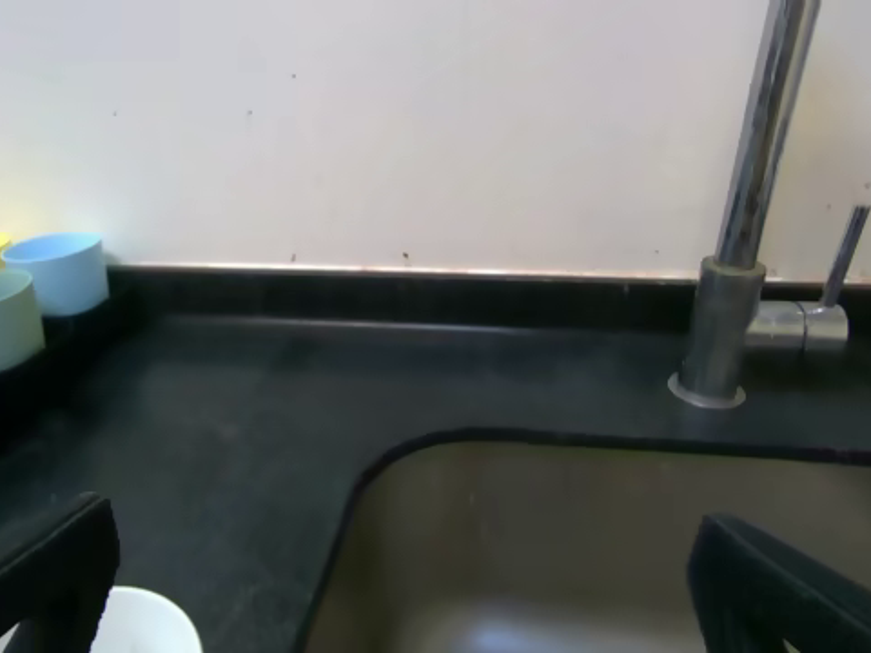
[request] How distant is the tall chrome tap at pixel column 744, row 216 from the gripper fingertips, in m? Just the number.
[reply] 0.363
[request] If the hand keeps moving straight where it points, how far until the fingertips are level with the low dark upstand at pixel column 430, row 298, in m? Just the number.
[reply] 0.388
[request] The low dark upstand at pixel column 430, row 298 sideways from the fingers: how far, in m? Just the number. Count right as positive.
[reply] +0.011
